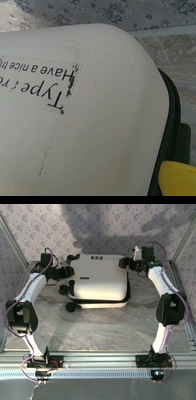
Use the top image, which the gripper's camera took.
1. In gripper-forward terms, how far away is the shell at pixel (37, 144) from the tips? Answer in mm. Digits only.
17
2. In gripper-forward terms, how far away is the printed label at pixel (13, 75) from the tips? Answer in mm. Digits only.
66
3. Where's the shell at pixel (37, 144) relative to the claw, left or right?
left
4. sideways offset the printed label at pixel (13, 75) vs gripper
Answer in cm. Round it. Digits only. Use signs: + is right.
-4
